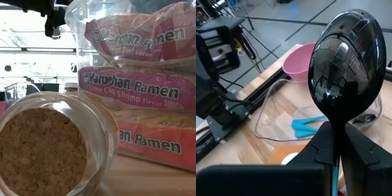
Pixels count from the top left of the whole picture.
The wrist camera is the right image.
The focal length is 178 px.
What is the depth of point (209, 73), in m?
0.197
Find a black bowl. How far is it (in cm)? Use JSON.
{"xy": [347, 71], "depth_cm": 8.6}
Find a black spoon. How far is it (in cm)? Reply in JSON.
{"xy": [347, 60], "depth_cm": 8.6}
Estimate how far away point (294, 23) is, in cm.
349.8
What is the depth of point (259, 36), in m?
3.792
